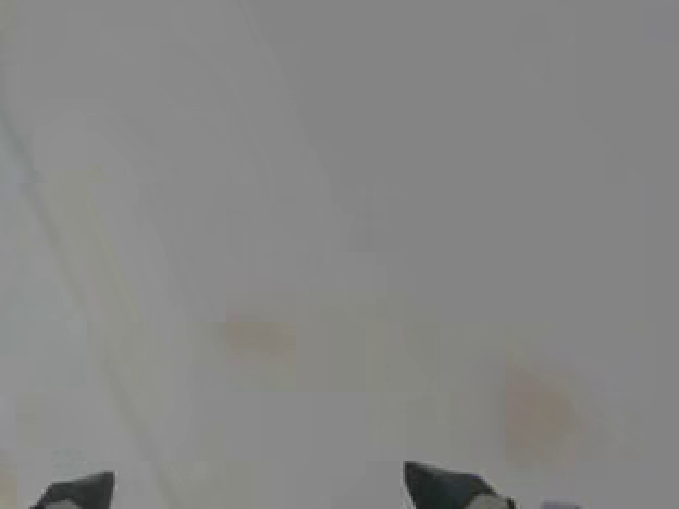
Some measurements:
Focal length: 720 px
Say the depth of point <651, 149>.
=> 579 mm
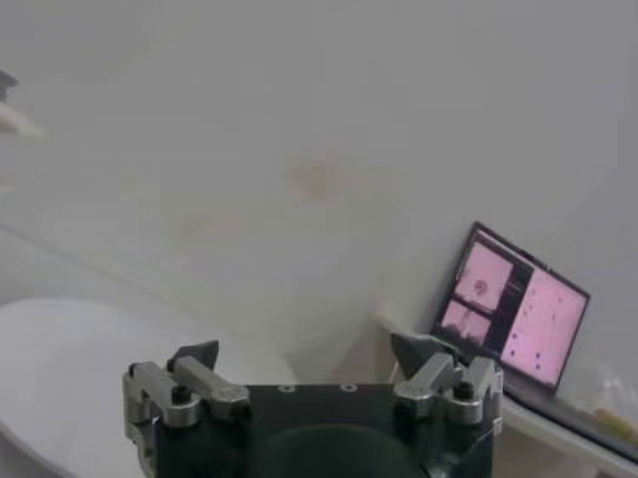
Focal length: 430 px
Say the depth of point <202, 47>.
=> 707 mm
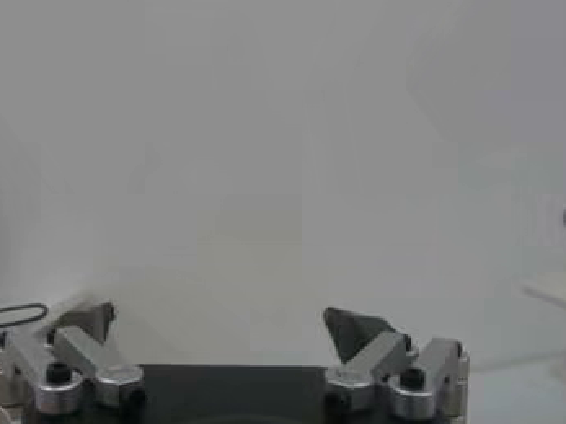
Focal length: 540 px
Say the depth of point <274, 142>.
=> 715 mm
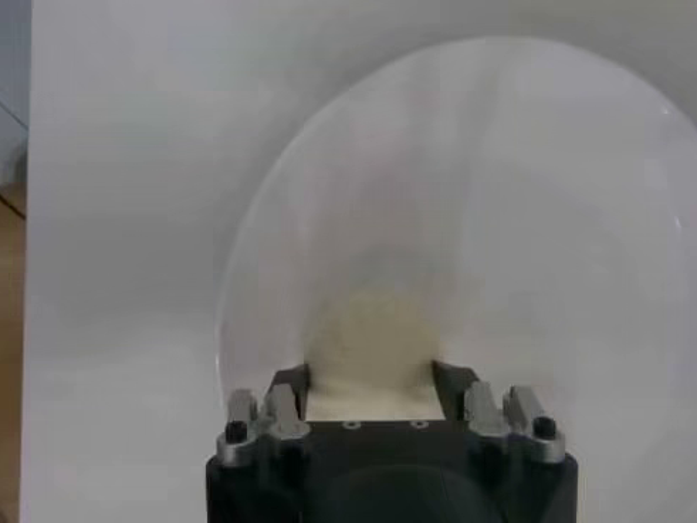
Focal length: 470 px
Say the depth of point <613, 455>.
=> 283 mm
